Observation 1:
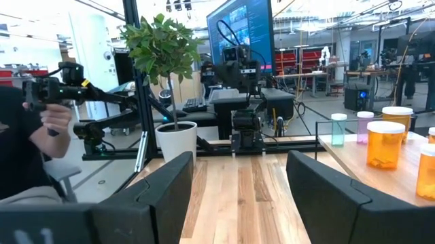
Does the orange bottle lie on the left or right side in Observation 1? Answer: Right.
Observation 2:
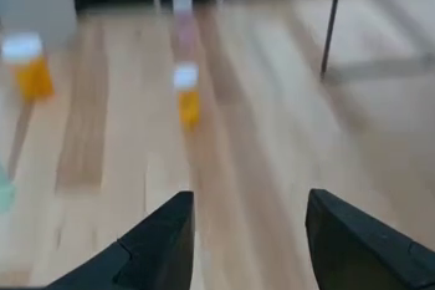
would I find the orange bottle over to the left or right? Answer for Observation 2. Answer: Left.
